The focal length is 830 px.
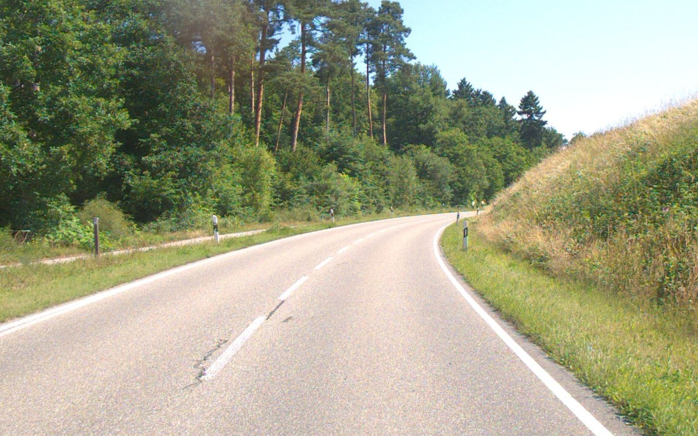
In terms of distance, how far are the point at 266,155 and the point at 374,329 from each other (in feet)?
168

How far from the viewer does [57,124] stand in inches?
1117

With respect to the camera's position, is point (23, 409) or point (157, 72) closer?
point (23, 409)

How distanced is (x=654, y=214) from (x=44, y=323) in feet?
36.5

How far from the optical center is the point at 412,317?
1089 cm

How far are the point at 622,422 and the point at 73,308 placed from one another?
798cm

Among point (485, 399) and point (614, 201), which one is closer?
point (485, 399)

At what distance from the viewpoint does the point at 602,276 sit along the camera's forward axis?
14.2 metres

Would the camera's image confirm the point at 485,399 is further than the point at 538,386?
No

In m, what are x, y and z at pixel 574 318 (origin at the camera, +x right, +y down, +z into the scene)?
(2.72, 1.15, 9.96)

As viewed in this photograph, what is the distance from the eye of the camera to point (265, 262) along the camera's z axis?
20.0 m

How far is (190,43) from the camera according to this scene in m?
45.5

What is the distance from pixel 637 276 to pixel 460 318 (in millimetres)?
3286

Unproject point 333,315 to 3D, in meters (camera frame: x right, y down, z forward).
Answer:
(-0.21, 1.23, 10.88)

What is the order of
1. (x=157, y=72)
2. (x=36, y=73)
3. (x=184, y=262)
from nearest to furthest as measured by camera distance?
1. (x=184, y=262)
2. (x=36, y=73)
3. (x=157, y=72)

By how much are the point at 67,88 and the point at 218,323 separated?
840 inches

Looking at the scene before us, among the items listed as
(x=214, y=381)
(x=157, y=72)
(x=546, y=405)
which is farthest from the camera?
(x=157, y=72)

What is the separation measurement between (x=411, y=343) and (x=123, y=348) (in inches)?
120

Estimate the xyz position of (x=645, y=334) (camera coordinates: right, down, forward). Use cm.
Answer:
(337, 127, 940)

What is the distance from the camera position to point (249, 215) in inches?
2305

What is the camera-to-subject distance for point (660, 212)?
1565 cm

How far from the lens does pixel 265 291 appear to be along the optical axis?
45.5 feet

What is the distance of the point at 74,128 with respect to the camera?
32458 mm
